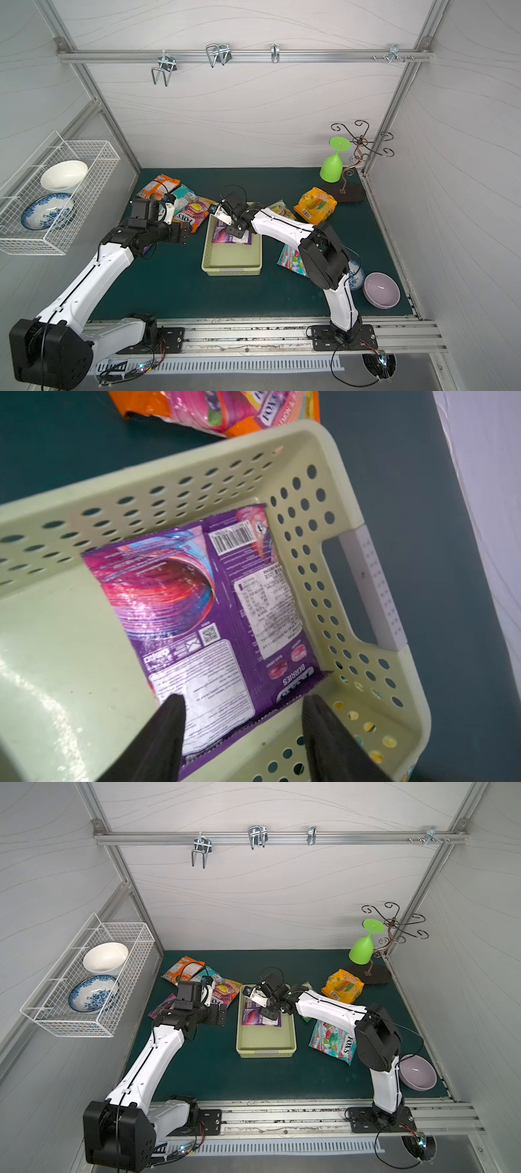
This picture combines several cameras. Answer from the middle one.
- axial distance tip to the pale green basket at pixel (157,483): 49 mm
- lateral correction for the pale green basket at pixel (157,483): left
